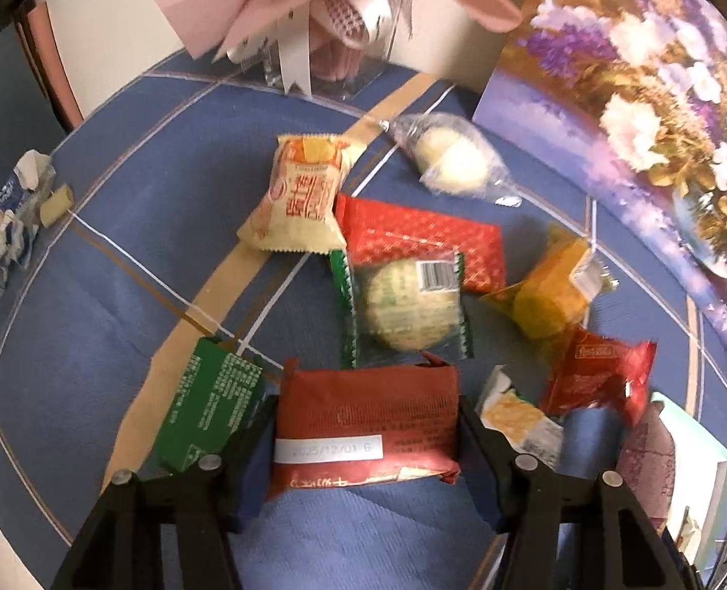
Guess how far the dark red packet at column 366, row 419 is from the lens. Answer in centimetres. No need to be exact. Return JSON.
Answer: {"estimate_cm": 9}
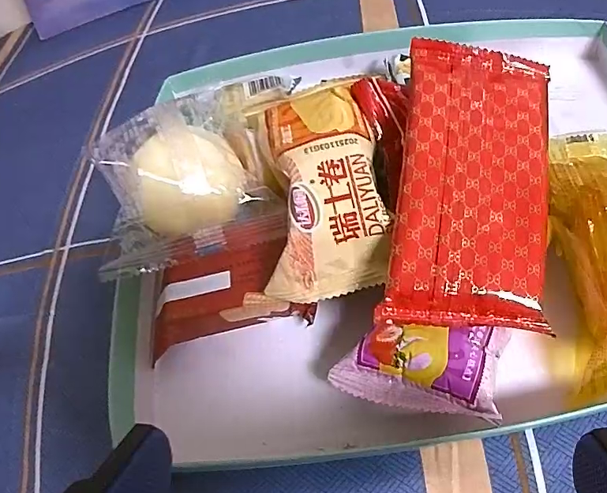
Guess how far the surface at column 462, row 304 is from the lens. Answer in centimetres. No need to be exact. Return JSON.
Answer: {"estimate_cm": 15}
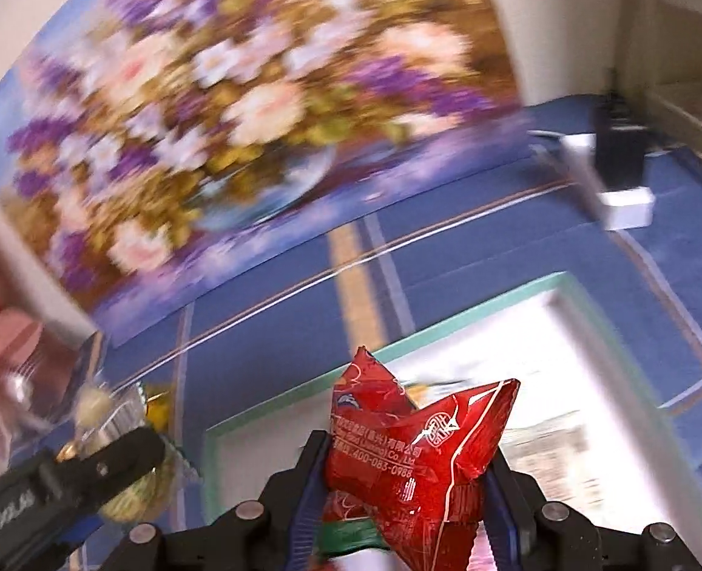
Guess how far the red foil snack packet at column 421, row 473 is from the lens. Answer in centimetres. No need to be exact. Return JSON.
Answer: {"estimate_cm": 9}
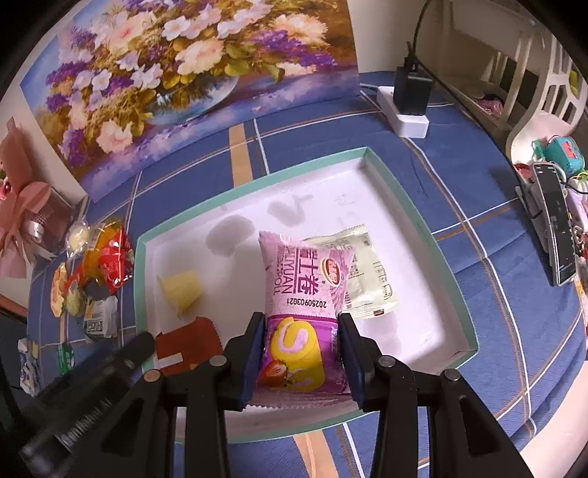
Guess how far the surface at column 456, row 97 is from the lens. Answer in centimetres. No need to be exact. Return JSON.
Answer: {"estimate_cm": 31}
